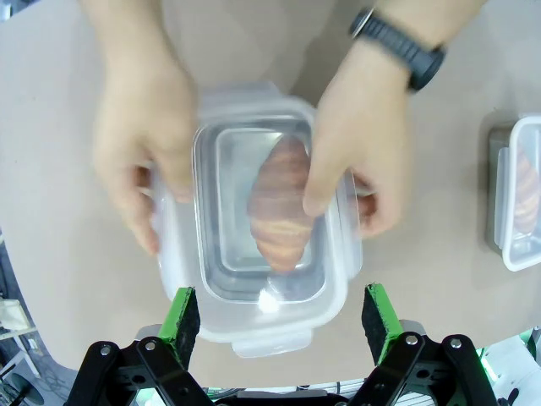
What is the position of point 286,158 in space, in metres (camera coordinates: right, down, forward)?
(0.014, -0.041, 0.258)

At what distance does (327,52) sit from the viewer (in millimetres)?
291

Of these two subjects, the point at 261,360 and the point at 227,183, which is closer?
the point at 227,183

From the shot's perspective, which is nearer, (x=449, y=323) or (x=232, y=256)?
(x=232, y=256)

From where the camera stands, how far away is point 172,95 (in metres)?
0.170

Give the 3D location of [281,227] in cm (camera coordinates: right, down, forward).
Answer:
(0.9, 1.7, 25.9)

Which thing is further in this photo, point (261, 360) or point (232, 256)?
point (261, 360)

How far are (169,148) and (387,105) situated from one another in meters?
0.140

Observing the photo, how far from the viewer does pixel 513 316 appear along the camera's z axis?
384 millimetres

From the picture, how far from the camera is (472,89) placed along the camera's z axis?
0.294m

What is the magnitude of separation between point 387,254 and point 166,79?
30.6 centimetres

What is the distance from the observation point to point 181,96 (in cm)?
17.4

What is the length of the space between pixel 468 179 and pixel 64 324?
62.7 cm

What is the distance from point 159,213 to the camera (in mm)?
231

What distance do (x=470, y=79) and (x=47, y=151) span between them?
21.19 inches

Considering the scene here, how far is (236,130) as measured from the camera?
284 mm

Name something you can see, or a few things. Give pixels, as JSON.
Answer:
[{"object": "lid", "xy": [262, 229]}]

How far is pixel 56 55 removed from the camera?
28.8 cm
